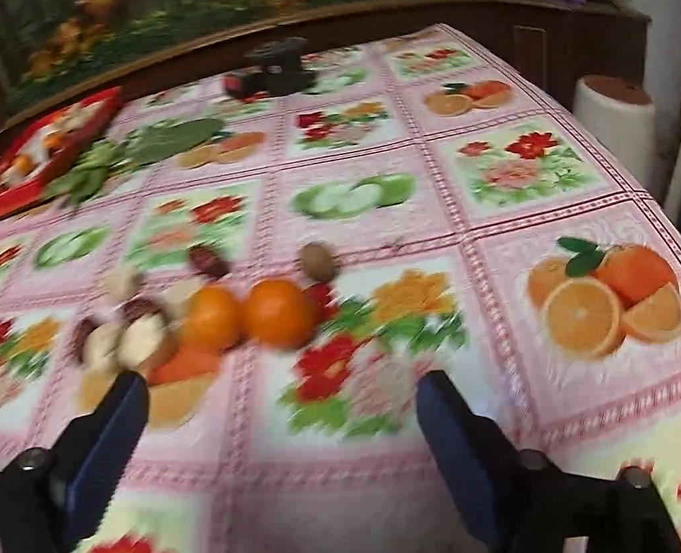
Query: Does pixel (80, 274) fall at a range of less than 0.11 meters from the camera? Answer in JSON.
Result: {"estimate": false}
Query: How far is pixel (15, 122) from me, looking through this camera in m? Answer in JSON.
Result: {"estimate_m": 0.902}
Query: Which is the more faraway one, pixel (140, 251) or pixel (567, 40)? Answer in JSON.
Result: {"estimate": "pixel (567, 40)"}
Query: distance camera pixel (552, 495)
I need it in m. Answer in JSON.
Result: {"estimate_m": 0.061}
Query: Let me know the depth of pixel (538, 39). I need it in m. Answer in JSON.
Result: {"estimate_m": 0.898}
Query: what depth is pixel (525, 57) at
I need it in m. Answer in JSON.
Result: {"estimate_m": 0.952}
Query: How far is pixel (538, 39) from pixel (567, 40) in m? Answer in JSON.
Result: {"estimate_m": 0.087}
